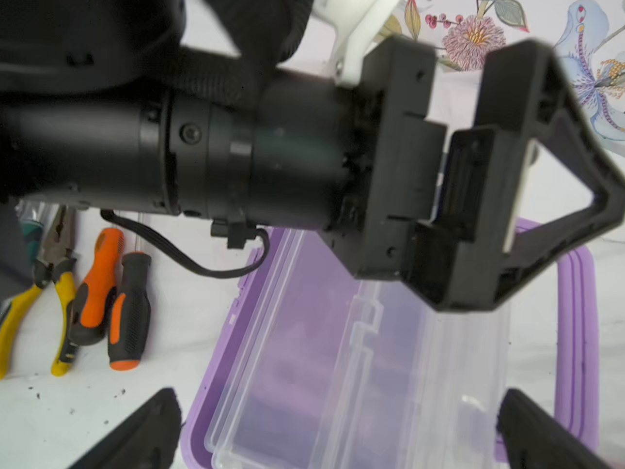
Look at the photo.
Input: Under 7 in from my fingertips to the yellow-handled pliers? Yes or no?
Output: No
